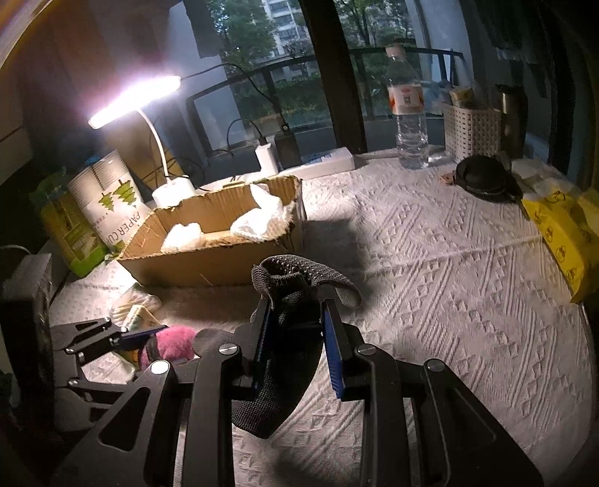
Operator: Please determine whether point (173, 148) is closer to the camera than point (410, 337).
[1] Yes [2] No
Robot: 2
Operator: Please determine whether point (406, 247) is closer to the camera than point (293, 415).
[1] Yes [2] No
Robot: 2
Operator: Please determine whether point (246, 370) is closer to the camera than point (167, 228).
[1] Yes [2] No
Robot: 1
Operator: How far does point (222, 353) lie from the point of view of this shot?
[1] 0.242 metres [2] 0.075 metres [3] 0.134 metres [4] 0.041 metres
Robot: 2
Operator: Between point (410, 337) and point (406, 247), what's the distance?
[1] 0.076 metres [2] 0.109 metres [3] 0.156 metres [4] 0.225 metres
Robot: 2
